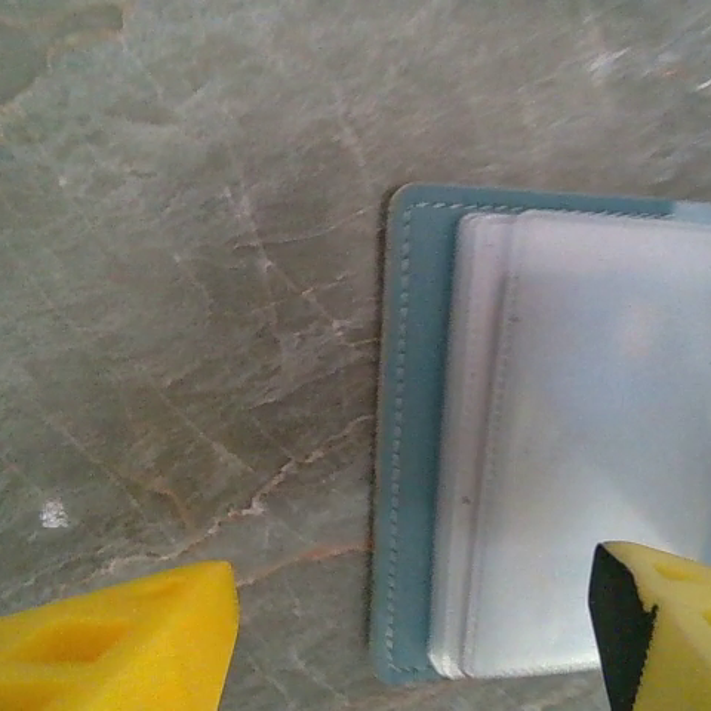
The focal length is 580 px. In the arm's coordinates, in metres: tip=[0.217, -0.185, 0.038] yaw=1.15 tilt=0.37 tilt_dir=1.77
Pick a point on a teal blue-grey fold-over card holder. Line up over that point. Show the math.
Teal blue-grey fold-over card holder: at (409, 445)
Spot straight below the gripper: (371, 494)
Offset right in the image ≈ 0.008 m
Offset up in the image ≈ 0.010 m
Image right, in the arm's axes = (cos(yaw), sin(yaw)) = (cos(1.15), sin(1.15)) = (0.408, 0.913)
Image up, in the arm's axes = (-sin(yaw), cos(yaw)) = (-0.913, 0.408)
Move = offset right * image right + offset up * image up = 0.008 * (0.408, 0.913) + 0.010 * (-0.913, 0.408) = (-0.006, 0.011) m
New position = tip + move = (0.217, -0.185) + (-0.006, 0.011) = (0.211, -0.174) m
Length of the move = sqrt((-0.006)^2 + 0.011^2) = 0.013 m
Already lined up (within 0.02 m)? 0.013 < 0.02, so yes
